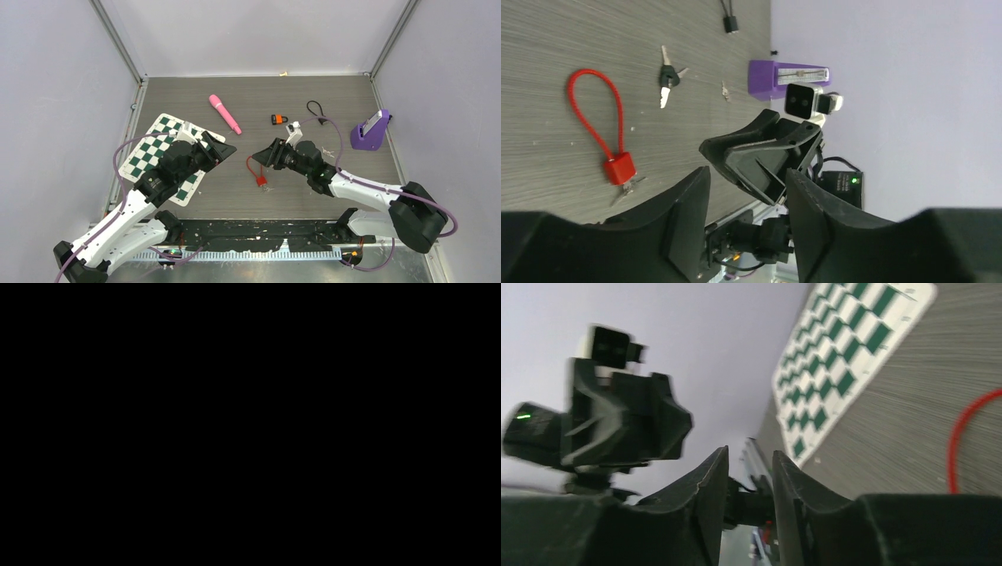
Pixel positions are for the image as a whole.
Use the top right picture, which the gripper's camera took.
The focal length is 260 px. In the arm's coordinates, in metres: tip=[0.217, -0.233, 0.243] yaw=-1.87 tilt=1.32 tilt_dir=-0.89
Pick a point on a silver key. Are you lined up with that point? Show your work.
Silver key: pixel (627, 188)
Spot straight below the gripper: (530, 167)
Offset right in the picture ≈ 0.111 m
Offset up in the picture ≈ -0.032 m
Picture right, in the arm's axes = (cos(yaw), sin(yaw)) = (cos(-1.87), sin(-1.87)) = (-0.295, -0.956)
Picture up, in the arm's axes = (-sin(yaw), cos(yaw)) = (0.956, -0.295)
Move = offset right · picture right + offset up · picture up = 0.111 · (-0.295, -0.956) + (-0.032) · (0.956, -0.295) = (-0.063, -0.097) m
Target = tip + move = (0.217, -0.233) + (-0.063, -0.097) = (0.154, -0.330) m
Length of the move = √((-0.063)² + (-0.097)²) = 0.116 m
Lined up (within 0.02 m)? 0.116 ≥ 0.02, so no
